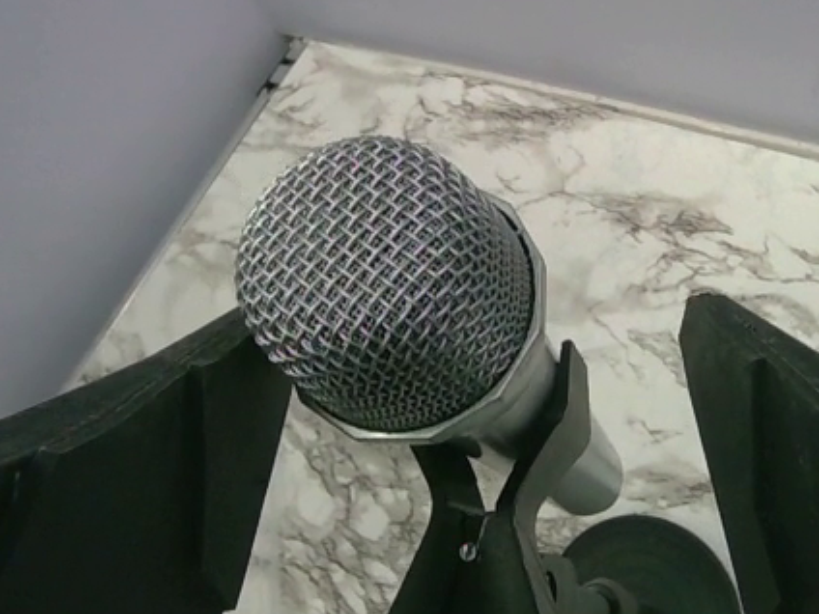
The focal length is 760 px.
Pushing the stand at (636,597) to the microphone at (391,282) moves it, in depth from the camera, closer
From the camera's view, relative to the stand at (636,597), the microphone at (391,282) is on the left.
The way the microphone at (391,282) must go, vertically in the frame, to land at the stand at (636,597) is down.
